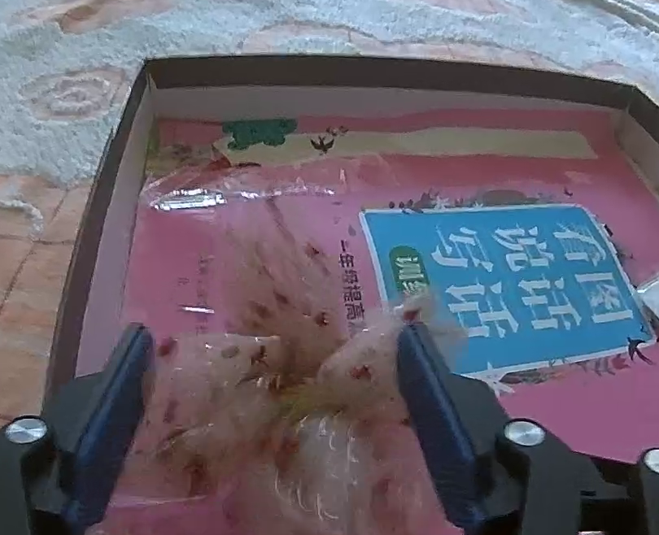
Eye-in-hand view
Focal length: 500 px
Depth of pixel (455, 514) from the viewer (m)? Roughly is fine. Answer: 0.08m
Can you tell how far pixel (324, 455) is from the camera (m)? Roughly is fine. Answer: 0.13m
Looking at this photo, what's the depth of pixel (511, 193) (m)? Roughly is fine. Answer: 0.23m
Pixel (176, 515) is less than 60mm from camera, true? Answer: no
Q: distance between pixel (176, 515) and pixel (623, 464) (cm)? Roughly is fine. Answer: 11cm
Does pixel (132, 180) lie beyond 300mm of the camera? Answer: no
